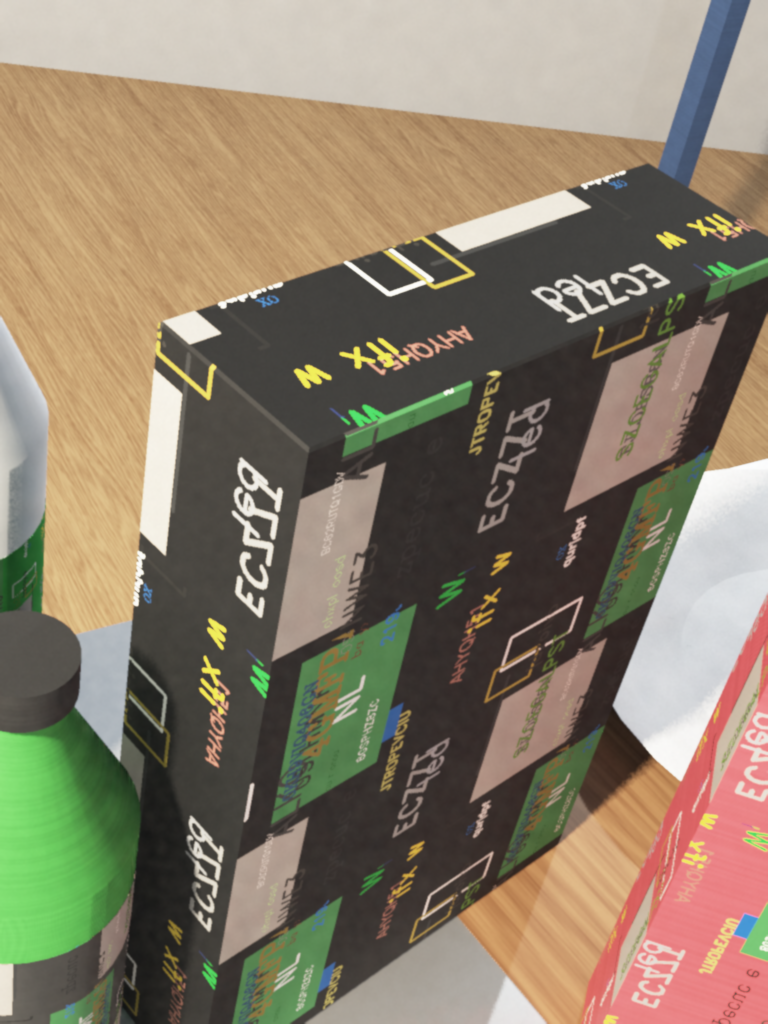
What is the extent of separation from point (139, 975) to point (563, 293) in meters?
0.278

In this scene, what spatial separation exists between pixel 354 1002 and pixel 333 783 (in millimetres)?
152

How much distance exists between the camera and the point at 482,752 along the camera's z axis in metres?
0.517

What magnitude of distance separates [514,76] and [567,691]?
2.508m

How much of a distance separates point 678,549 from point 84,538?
3.976 ft

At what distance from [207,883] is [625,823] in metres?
0.248

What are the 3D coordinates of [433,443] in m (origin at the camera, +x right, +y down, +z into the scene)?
(0.012, -0.017, 0.375)

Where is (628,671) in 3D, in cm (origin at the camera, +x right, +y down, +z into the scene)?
(11.1, 7.3, 69.6)

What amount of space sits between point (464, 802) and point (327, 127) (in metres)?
2.411

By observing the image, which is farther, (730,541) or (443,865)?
(730,541)

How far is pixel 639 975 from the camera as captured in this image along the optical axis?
494mm

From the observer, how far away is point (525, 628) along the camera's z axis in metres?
0.480

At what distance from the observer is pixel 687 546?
78.0 cm

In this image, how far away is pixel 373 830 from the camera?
0.492 m

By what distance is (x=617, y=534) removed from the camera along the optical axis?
1.594 ft

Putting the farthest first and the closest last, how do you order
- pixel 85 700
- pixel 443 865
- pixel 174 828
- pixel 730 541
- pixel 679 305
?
pixel 730 541
pixel 85 700
pixel 443 865
pixel 174 828
pixel 679 305

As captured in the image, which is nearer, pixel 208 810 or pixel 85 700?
pixel 208 810

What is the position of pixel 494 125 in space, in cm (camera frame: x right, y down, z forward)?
(21.1, -73.9, 292.4)

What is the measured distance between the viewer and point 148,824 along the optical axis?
0.474 m

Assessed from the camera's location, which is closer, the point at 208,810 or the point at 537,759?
the point at 208,810

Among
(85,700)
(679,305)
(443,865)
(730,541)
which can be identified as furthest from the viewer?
(730,541)

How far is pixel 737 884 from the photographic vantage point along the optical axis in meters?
0.456

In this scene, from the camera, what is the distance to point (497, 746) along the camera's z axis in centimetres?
52.3
